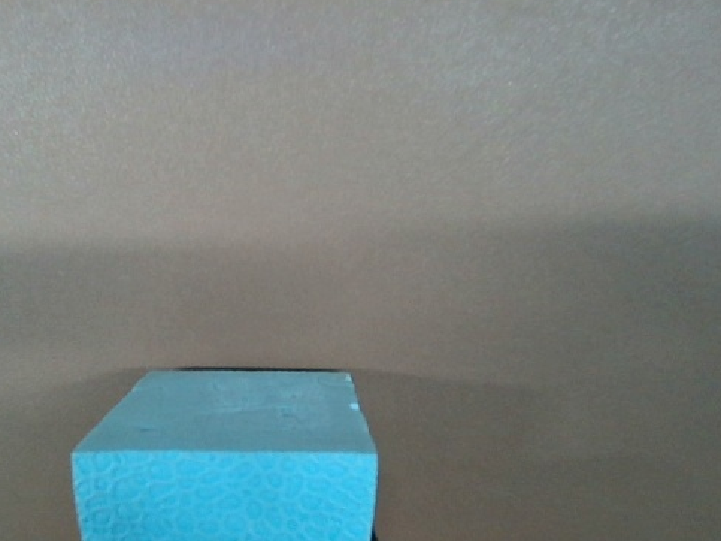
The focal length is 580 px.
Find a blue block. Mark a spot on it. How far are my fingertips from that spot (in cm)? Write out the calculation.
Where the fingertips would meet: at (240, 540), depth ≈ 16.4 cm
Blue block: at (223, 486), depth ≈ 11.4 cm
Forward = object depth − fingertip depth = 11.4 − 16.4 = -5.0 cm
Right of the fingertips ≈ 0.0 cm
Down from the fingertips ≈ -3.0 cm
Distance = √(forward² + right² + down²) = √((-5.0)² + 0.0² + (-3.0)²) = 5.8 cm
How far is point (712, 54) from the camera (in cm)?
14.6
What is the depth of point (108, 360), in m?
0.179
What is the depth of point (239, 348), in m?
0.175
